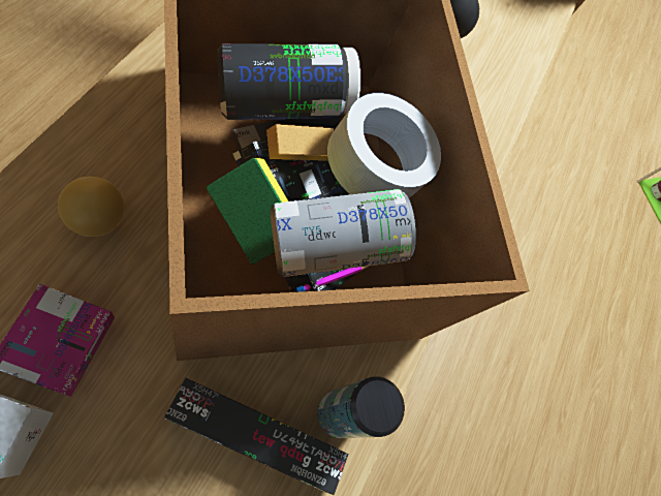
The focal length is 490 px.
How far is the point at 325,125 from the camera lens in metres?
0.626

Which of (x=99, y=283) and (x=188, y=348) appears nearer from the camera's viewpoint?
(x=188, y=348)

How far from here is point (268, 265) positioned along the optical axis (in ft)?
1.982

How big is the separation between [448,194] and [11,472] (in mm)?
499

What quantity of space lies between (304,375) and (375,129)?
29.3 cm

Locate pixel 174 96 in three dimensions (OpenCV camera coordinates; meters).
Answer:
(-0.130, -0.125, 0.405)

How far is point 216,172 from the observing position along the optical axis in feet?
2.070

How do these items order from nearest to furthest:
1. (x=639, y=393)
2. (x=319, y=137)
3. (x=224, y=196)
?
(x=224, y=196) < (x=319, y=137) < (x=639, y=393)

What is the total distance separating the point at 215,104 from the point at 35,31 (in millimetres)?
1007

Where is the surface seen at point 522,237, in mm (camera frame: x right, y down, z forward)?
(595, -34, 1518)

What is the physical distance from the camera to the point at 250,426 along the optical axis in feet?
1.642

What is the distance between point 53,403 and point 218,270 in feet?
0.709

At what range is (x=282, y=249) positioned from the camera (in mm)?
407

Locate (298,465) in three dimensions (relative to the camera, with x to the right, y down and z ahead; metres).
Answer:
(-0.032, 0.222, 0.499)

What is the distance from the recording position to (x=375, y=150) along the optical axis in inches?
27.97

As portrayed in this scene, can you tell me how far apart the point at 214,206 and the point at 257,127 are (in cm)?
12.4

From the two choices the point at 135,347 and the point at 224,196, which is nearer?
the point at 224,196

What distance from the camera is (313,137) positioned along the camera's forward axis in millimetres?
516

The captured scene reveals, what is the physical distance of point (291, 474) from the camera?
494 mm

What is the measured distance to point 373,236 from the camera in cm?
41.4

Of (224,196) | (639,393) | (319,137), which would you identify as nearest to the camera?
(224,196)

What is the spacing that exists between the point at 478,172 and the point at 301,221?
191 millimetres

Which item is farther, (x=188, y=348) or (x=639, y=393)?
(x=639, y=393)
